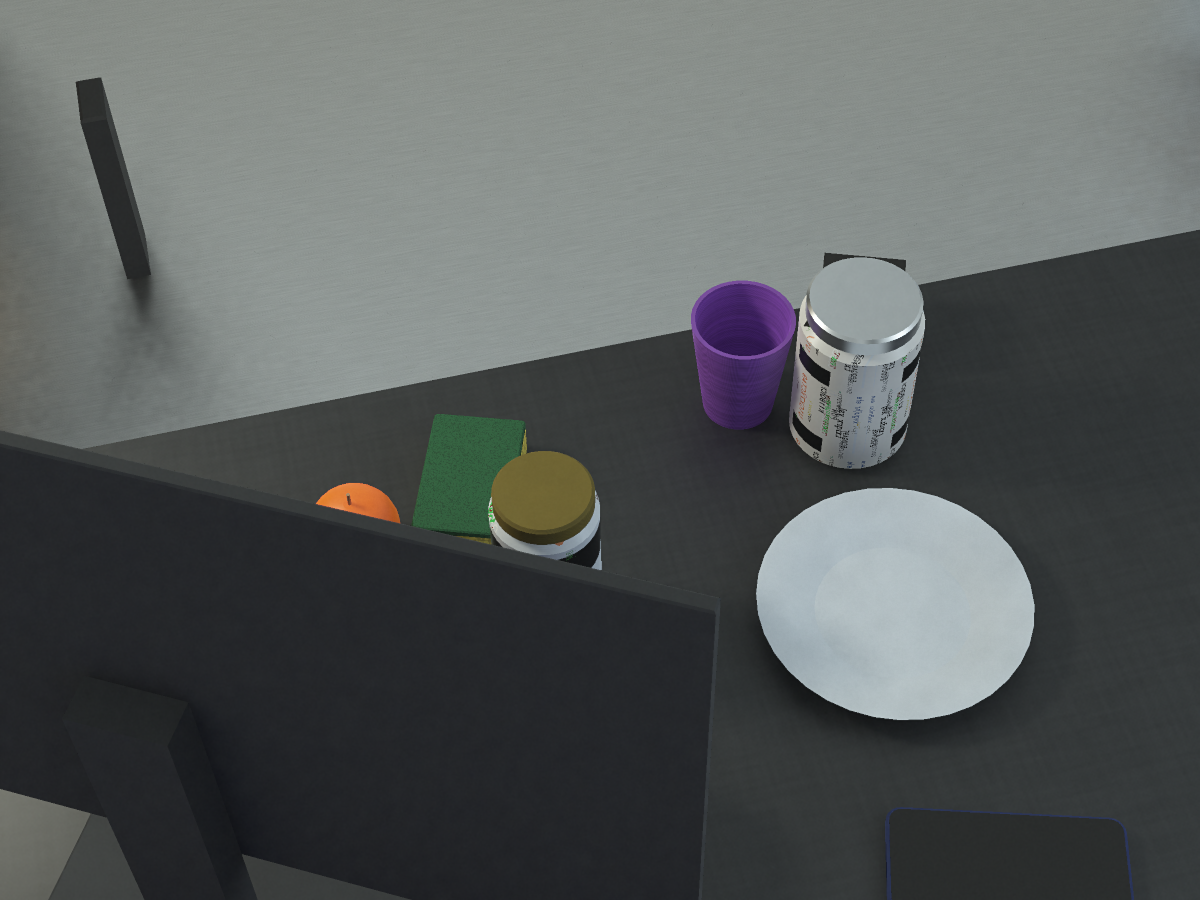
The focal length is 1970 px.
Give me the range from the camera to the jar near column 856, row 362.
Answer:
1.29 m
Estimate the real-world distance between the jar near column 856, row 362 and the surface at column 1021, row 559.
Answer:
0.18 m
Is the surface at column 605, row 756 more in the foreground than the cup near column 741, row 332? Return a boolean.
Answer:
true
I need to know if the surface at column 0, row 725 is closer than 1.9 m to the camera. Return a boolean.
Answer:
true
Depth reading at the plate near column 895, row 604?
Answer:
1.31 m
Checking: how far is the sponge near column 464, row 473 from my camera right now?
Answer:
1.34 m
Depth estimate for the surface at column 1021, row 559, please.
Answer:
1.33 m
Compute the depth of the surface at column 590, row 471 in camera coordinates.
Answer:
1.38 m
